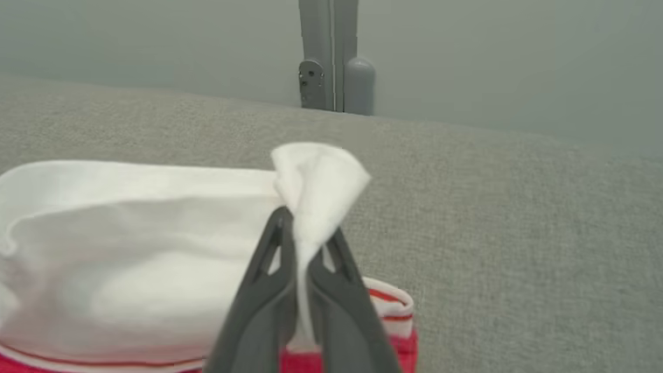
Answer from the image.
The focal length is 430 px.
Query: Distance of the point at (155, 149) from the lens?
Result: Close to 11.2 in.
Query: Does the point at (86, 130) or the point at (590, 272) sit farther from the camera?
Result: The point at (86, 130), I'd say.
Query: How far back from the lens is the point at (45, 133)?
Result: About 11.7 in.
